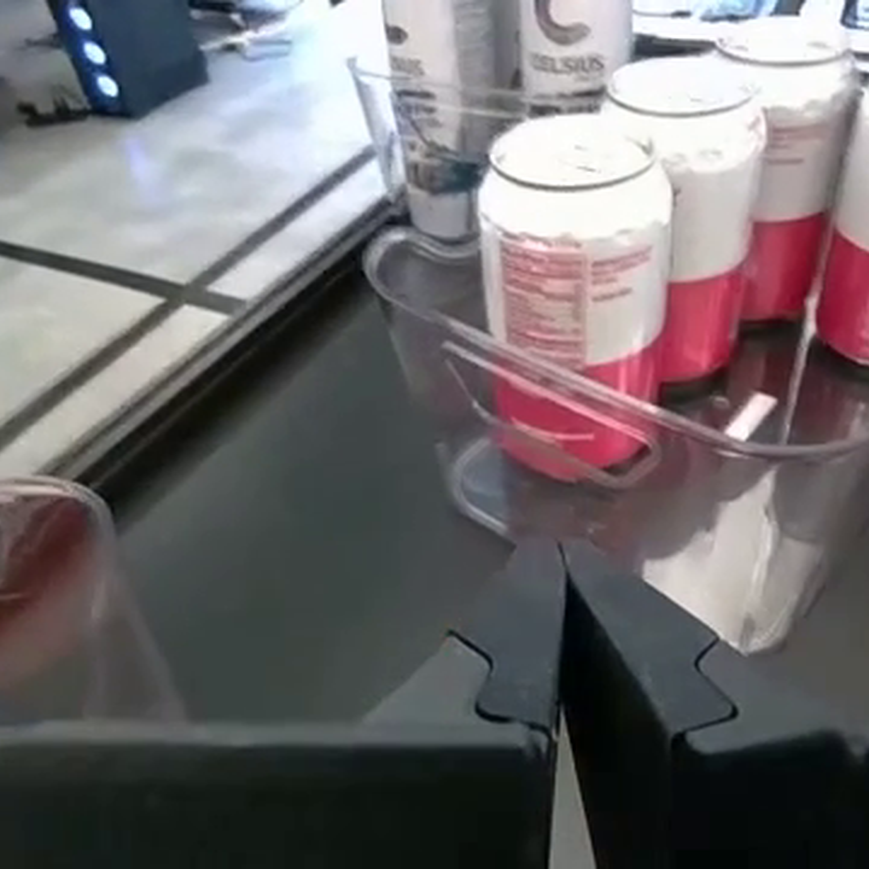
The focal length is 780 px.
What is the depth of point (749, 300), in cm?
36.8
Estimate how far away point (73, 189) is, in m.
2.568
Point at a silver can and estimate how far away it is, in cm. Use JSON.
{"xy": [684, 107], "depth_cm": 27.7}
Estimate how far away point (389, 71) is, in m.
0.399
